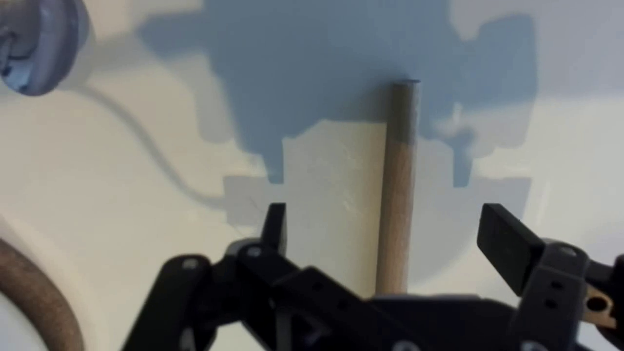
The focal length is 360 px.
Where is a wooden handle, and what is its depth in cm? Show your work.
Location: (399, 169)
Opposite edges: (382, 186), (413, 188)
Apparent span = sqrt((413 - 382)^2 + (188 - 186)^2) = 31 px
True span: about 1.5 cm
Depth = focal length * true span / apparent span = 360 * 1.5 / 31 = 17.4 cm
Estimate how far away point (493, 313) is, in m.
0.09
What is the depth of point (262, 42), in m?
0.16
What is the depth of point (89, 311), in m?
0.21
